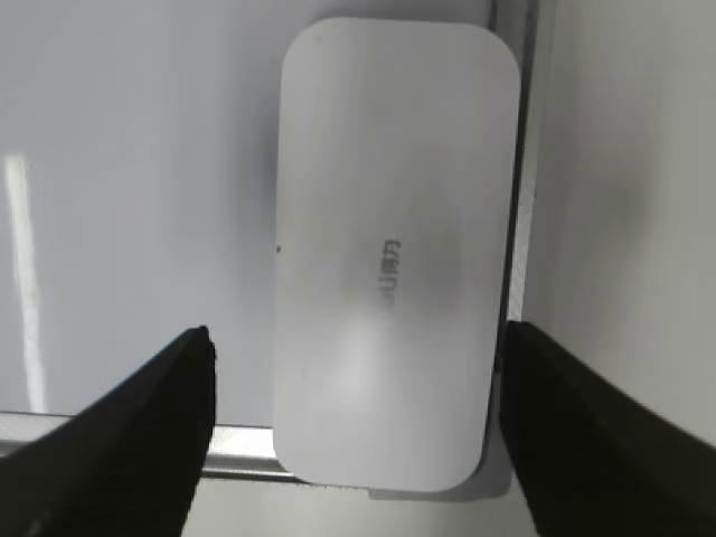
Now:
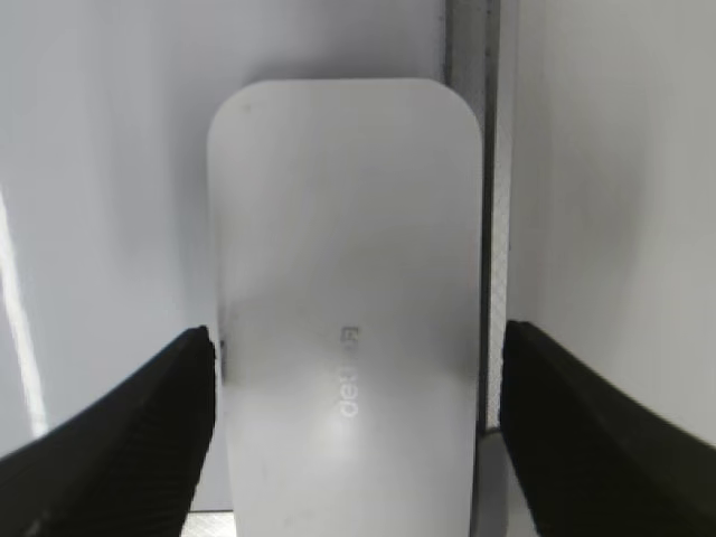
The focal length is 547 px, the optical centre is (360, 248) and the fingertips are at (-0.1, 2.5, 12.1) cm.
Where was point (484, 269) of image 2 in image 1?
[511, 233]
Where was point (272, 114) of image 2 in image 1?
[340, 48]
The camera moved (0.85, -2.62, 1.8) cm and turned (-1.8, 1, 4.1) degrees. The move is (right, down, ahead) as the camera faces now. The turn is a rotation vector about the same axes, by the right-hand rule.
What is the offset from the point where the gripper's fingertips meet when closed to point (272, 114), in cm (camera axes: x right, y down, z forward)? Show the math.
In image 1: (340, 48)
Lens distortion: small
With the camera's turn undone = (340, 48) rotated by (1.8, -1, -4.1) degrees = (315, 30)
Disparity in y = 30 - 114 = -84 px
Pixels from centre = 30 - 248 = -218 px
Depth = (focal length × move down - pixels from centre × move ahead) / disparity = (547 × (-2.62) - (-218) × 1.8) / (-84) = (-1433.14 - (-392.4)) / (-84) = -1040.74 / (-84) = 12.4 cm
Right of the camera = (x - centre x) × depth / focal length = (272 - 360) × 12.4 / 547 = -2.0 cm
Down from the camera = (y - centre y) × depth / focal length = (114 - 248) × 12.4 / 547 = -3.0 cm
Offset = (right, down, depth) - fingertips = (-2.0, -3.0, 12.4) - (-0.1, 2.5, 12.1) = (-1.9, -5.5, 0.3) cm
Between the fingers? no
